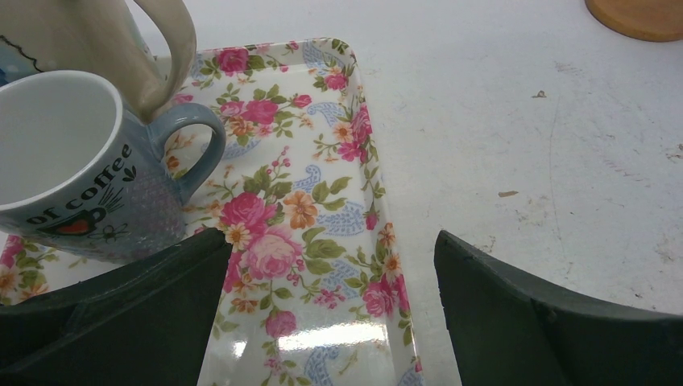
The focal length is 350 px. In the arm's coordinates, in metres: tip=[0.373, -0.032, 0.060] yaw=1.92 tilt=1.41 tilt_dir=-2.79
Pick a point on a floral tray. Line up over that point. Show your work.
Floral tray: at (312, 325)
Spot straight below the gripper: (332, 273)
Offset right in the image ≈ -0.010 m
Offset up in the image ≈ -0.028 m
Image right, in the arm's axes = (cos(yaw), sin(yaw)) = (cos(1.92), sin(1.92)) = (-0.342, 0.940)
Image up, in the arm's axes = (-sin(yaw), cos(yaw)) = (-0.940, -0.342)
Move = offset right × image right + offset up × image up = -0.010 × (-0.342, 0.940) + (-0.028) × (-0.940, -0.342) = (0.030, 0.000) m
New position = tip + move = (0.373, -0.032) + (0.030, 0.000) = (0.403, -0.032) m
Distance to move = √(0.030² + 0.000²) = 0.030 m
Lined up already (within 0.02 m)? 0.030 ≥ 0.02, so no
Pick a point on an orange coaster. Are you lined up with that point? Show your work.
Orange coaster: at (643, 19)
Spot straight below the gripper: (332, 273)
Offset right in the image ≈ 0.250 m
Offset up in the image ≈ 0.207 m
Image right, in the arm's axes = (cos(yaw), sin(yaw)) = (cos(1.92), sin(1.92)) = (-0.342, 0.940)
Image up, in the arm's axes = (-sin(yaw), cos(yaw)) = (-0.940, -0.342)
Move = offset right × image right + offset up × image up = 0.250 × (-0.342, 0.940) + 0.207 × (-0.940, -0.342) = (-0.280, 0.164) m
New position = tip + move = (0.373, -0.032) + (-0.280, 0.164) = (0.093, 0.132) m
Distance to move = √((-0.280)² + 0.164²) = 0.324 m
Lined up (within 0.02 m)? 0.324 ≥ 0.02, so no
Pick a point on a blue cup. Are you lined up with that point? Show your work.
Blue cup: at (93, 199)
Spot straight below the gripper: (332, 273)
Offset right in the image ≈ -0.087 m
Offset up in the image ≈ 0.003 m
Image right, in the arm's axes = (cos(yaw), sin(yaw)) = (cos(1.92), sin(1.92)) = (-0.342, 0.940)
Image up, in the arm's axes = (-sin(yaw), cos(yaw)) = (-0.940, -0.342)
Move = offset right × image right + offset up × image up = -0.087 × (-0.342, 0.940) + 0.003 × (-0.940, -0.342) = (0.027, -0.083) m
New position = tip + move = (0.373, -0.032) + (0.027, -0.083) = (0.400, -0.115) m
Distance to move = √(0.027² + (-0.083)²) = 0.087 m
Lined up (within 0.02 m)? 0.087 ≥ 0.02, so no
